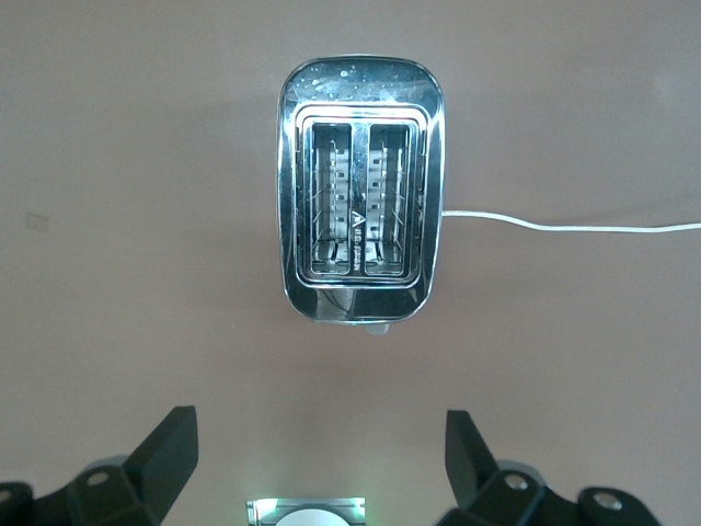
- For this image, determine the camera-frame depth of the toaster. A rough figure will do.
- Approx. 402 mm
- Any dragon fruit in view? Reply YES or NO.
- NO
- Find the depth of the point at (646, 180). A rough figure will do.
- Approx. 567 mm
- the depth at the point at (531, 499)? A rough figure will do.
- Approx. 98 mm
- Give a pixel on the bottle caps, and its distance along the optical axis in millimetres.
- Not found
